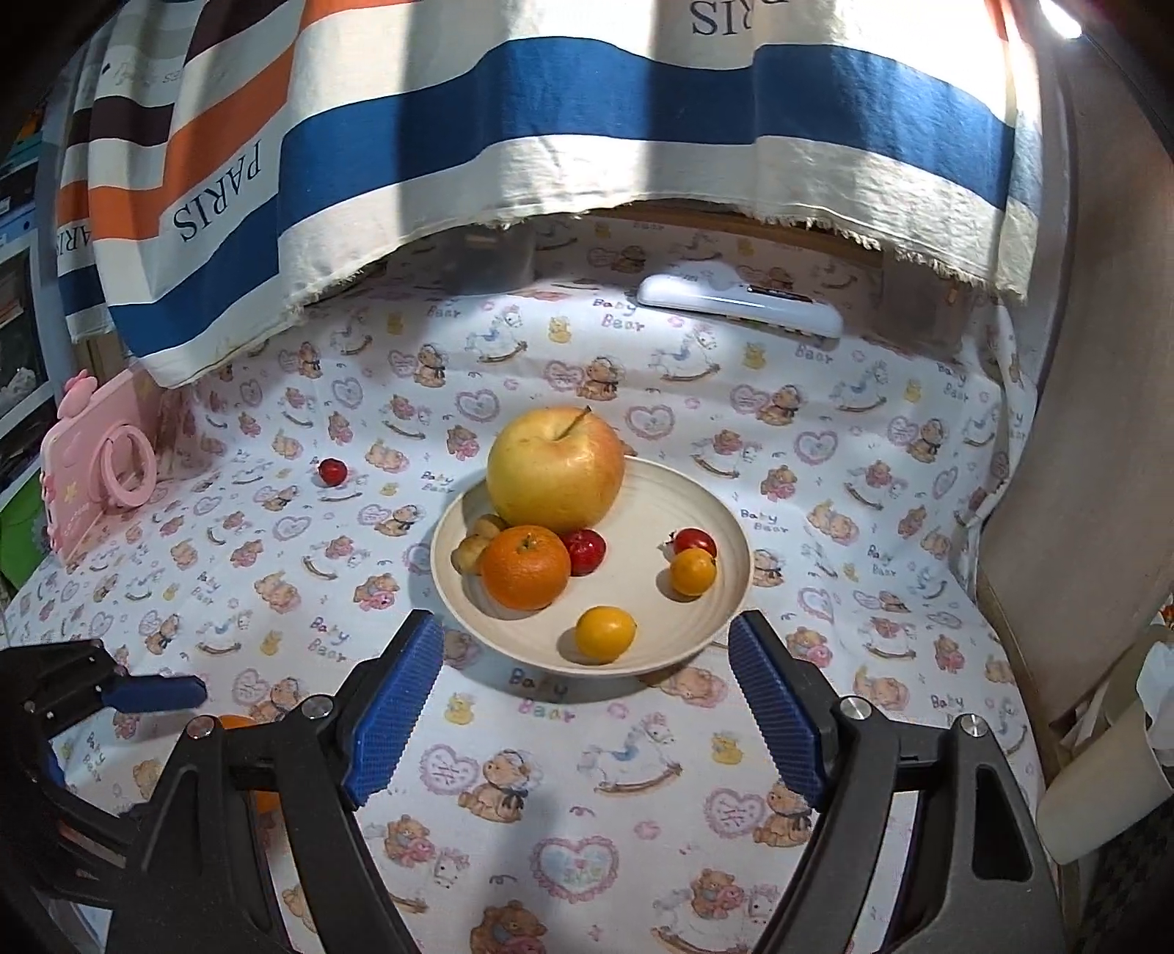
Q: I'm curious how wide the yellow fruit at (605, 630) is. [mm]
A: About 28 mm
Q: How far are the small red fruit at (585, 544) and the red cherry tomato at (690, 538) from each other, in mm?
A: About 68 mm
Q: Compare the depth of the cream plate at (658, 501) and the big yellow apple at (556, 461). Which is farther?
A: The cream plate
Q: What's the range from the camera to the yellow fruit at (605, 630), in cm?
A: About 21.3 cm
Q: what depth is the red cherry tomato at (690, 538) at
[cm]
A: About 27.9 cm
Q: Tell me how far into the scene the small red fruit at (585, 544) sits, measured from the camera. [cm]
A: About 26.6 cm
